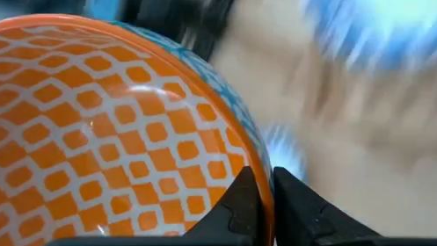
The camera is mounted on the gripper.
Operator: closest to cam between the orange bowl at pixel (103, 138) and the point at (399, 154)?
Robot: the orange bowl at pixel (103, 138)
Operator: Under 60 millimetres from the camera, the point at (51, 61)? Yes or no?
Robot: no
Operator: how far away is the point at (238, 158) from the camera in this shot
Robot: around 12.8 centimetres
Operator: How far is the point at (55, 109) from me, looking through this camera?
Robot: around 14.2 centimetres
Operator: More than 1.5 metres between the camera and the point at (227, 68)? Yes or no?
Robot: no
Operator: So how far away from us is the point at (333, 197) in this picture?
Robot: around 39.3 centimetres
